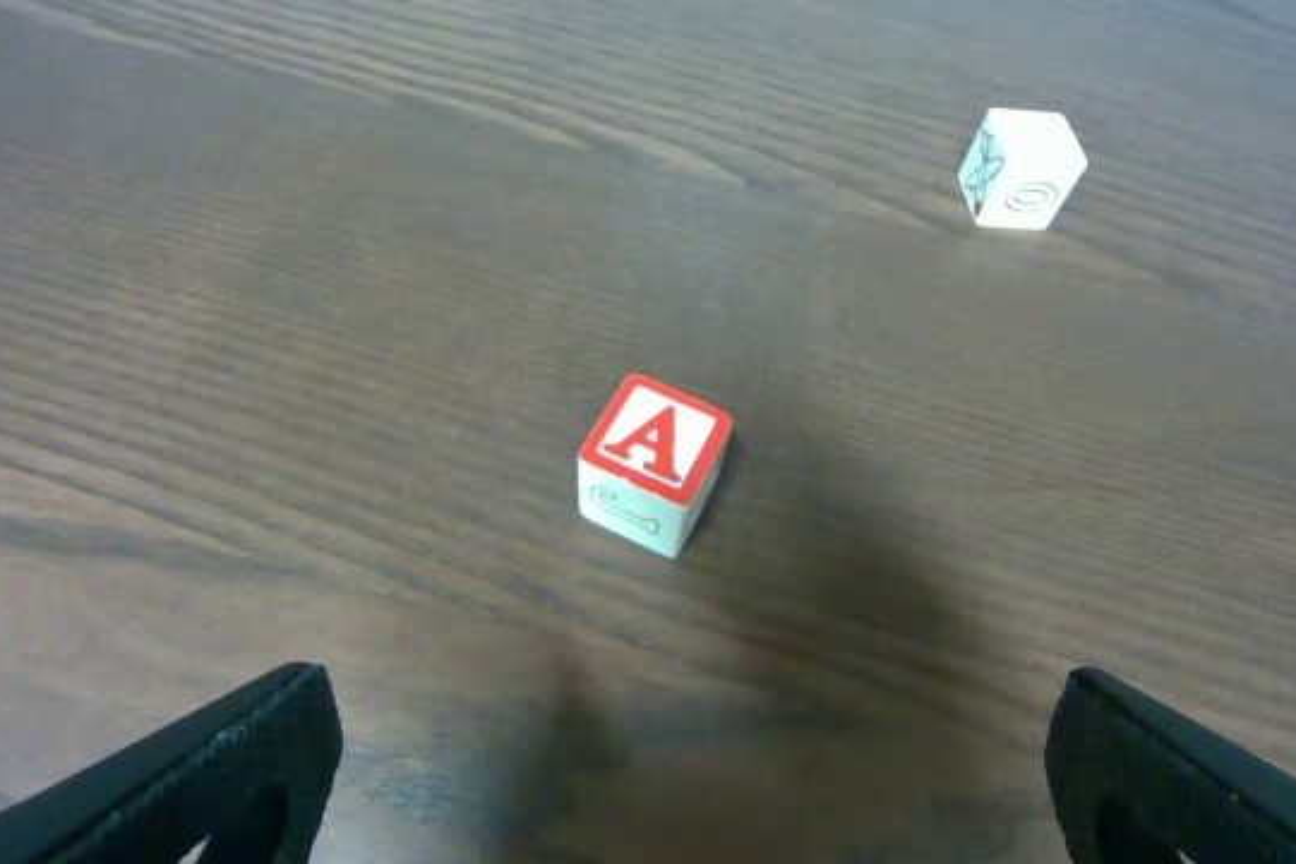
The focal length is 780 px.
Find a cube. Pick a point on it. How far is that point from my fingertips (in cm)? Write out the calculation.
Where the fingertips would meet: pixel (680, 710), depth ≈ 9.5 cm
Cube: pixel (651, 452), depth ≈ 18.8 cm
Forward = object depth - fingertip depth = 18.8 - 9.5 = 9.3 cm
Right of the fingertips ≈ -0.8 cm
Down from the fingertips ≈ -2.9 cm
Straight-line distance = sqrt(forward^2 + right^2 + down^2) = sqrt(9.3^2 + (-0.8)^2 + (-2.9)^2) = 9.8 cm
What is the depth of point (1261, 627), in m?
0.215
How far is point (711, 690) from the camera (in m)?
0.190
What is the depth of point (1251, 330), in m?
0.278
